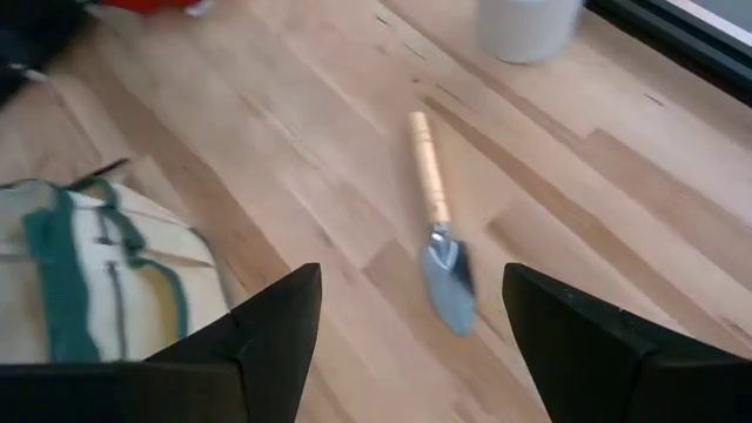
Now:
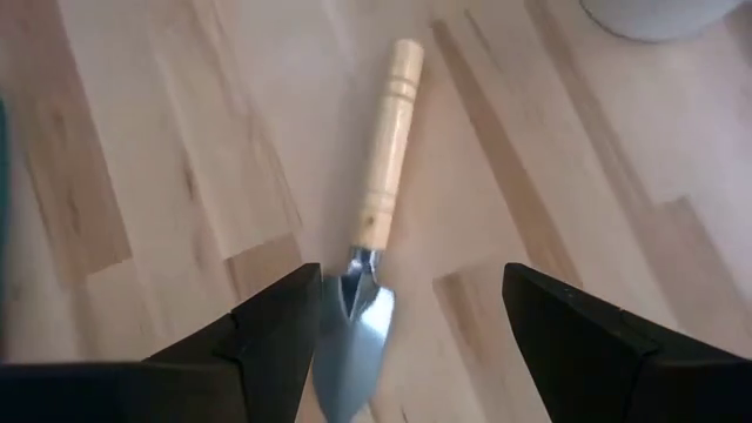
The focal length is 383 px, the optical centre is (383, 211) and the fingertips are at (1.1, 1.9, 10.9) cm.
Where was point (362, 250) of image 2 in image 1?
[437, 224]
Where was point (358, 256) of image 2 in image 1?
[436, 229]
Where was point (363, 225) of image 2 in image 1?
[431, 211]
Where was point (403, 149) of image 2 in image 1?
[437, 166]
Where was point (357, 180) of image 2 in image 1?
[417, 193]
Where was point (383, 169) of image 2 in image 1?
[430, 179]
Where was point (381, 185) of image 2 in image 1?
[432, 188]
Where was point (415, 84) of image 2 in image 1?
[428, 131]
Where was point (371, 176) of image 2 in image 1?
[424, 185]
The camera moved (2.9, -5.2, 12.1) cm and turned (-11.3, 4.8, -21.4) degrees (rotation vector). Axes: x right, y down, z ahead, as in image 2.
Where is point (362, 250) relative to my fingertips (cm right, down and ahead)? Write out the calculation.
Same point in image 1: (437, 224)
Lens distortion: small
Corrected for the turn = (437, 224) rotated by (11.3, -4.8, 21.4) degrees = (411, 163)
Disparity in y = 163 - 250 = -87 px
Pixels from centre = 163 - 211 = -48 px
Depth = (focal length * move down - pixels from centre * move ahead) / disparity = (383 * (-5.2) - (-48) * 12.1) / (-87) = (-1991.6 - (-580.8)) / (-87) = -1410.8 / (-87) = 16.2 cm
Right of the camera = (x - centre x) * depth / focal length = (362 - 383) * 16.2 / 383 = -0.9 cm
Down from the camera = (y - centre y) * depth / focal length = (250 - 211) * 16.2 / 383 = 1.6 cm
From the fingertips = (right, down, depth) - fingertips = (-0.9, 1.6, 16.2) - (1.1, 1.9, 10.9) = (-2.0, -0.3, 5.3) cm
Is that point where the fingertips would close? no
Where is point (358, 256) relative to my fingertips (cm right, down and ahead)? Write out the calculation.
Same point in image 1: (436, 229)
Lens distortion: small
Corrected for the turn = (436, 229) rotated by (11.3, -4.8, 21.4) degrees = (408, 167)
Disparity in y = 167 - 256 = -89 px
Pixels from centre = 167 - 211 = -44 px
Depth = (focal length * move down - pixels from centre * move ahead) / disparity = (383 * (-5.2) - (-44) * 12.1) / (-89) = (-1991.6 - (-532.4)) / (-89) = -1459.2 / (-89) = 16.4 cm
Right of the camera = (x - centre x) * depth / focal length = (358 - 383) * 16.4 / 383 = -1.1 cm
Down from the camera = (y - centre y) * depth / focal length = (256 - 211) * 16.4 / 383 = 1.9 cm
From the fingertips = (right, down, depth) - fingertips = (-1.1, 1.9, 16.4) - (1.1, 1.9, 10.9) = (-2.2, 0.0, 5.5) cm
Is that point where the fingertips would close? no
